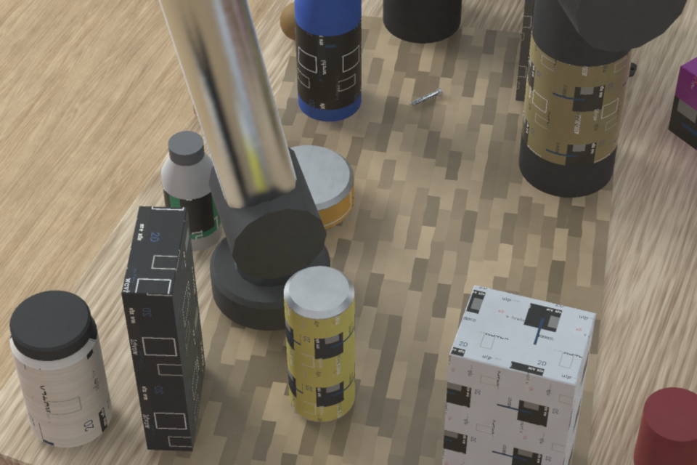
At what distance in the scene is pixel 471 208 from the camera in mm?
1402

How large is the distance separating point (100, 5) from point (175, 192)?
5.716ft

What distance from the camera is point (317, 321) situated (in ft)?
3.747

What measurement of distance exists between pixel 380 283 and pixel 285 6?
0.402 metres

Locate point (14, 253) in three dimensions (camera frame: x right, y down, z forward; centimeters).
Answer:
(-54.5, 3.5, 252.8)

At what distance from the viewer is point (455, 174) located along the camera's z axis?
1432 mm

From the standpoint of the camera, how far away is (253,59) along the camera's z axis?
112.5cm

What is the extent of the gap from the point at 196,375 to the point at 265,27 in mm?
489

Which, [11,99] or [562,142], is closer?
[562,142]

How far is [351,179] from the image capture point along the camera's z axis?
1.381m

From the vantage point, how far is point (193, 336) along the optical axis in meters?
1.198

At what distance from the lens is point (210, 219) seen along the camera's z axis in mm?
1350

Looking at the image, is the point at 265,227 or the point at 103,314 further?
the point at 103,314

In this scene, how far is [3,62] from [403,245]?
167.7 centimetres

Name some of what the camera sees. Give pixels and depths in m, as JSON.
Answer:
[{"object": "bolt", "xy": [427, 97], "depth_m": 1.499}, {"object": "can", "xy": [320, 343], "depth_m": 1.160}]

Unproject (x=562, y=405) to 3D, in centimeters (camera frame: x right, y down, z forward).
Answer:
(14.8, 12.0, 107.2)

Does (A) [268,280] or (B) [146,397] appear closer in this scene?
(B) [146,397]

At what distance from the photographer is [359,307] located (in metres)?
1.320
